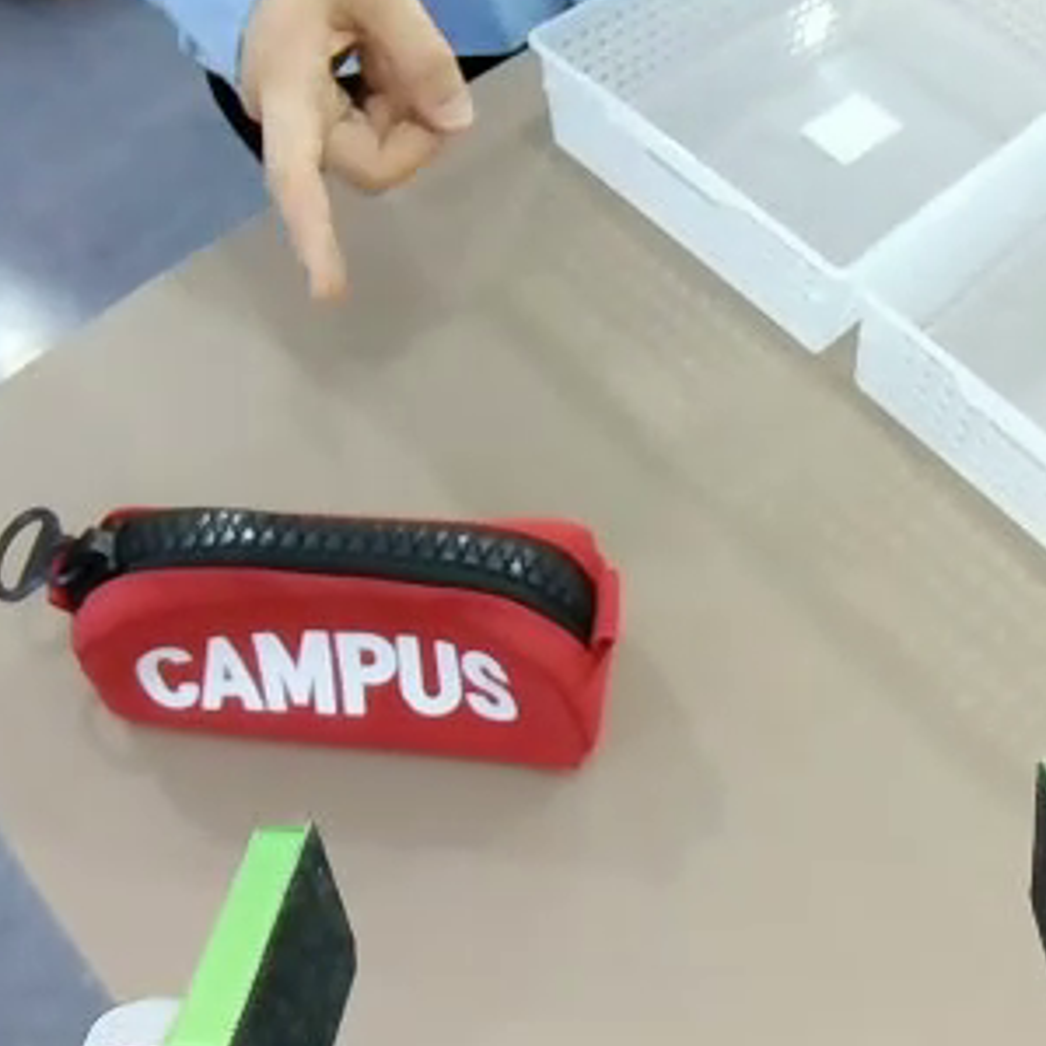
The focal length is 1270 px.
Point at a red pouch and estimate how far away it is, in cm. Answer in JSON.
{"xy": [222, 620], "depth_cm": 45.7}
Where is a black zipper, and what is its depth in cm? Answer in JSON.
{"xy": [509, 568], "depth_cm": 43.5}
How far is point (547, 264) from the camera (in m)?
0.633
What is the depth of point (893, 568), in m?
0.548
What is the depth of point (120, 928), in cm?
46.1
